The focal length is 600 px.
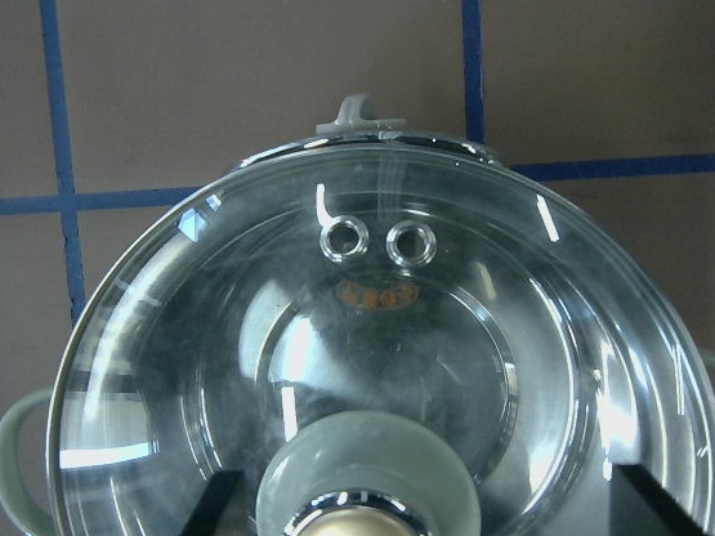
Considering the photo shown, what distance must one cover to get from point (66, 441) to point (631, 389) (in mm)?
207

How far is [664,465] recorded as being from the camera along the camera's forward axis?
8.31 inches

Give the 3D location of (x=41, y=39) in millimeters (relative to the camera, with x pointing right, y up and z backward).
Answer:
(-182, 132, -347)

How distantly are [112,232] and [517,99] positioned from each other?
0.805 feet

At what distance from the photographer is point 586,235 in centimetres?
19.7

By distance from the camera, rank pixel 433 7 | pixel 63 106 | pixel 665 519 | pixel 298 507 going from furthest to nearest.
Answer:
pixel 63 106 → pixel 433 7 → pixel 298 507 → pixel 665 519

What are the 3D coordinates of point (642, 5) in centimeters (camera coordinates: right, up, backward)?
(15.2, 14.0, -30.8)

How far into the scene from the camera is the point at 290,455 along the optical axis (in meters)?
0.185

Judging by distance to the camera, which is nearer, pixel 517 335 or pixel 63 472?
pixel 63 472

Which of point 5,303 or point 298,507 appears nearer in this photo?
point 298,507

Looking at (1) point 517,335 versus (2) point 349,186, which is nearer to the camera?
(2) point 349,186

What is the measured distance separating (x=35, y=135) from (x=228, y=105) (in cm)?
11.8

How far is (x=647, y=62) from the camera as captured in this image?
1.022 feet

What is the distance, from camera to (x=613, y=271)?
0.198 metres

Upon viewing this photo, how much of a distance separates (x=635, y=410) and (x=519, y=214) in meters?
0.086

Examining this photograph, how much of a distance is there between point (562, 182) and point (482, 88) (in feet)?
0.224

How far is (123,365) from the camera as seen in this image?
0.227 m

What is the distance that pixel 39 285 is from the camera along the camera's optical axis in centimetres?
36.7

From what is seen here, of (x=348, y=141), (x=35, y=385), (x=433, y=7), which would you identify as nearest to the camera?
(x=348, y=141)

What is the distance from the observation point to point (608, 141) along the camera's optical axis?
0.319 metres

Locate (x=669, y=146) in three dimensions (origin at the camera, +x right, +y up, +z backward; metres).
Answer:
(0.170, 0.066, -0.316)

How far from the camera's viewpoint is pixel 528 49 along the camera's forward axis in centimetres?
31.8

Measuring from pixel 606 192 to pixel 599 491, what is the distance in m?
0.161
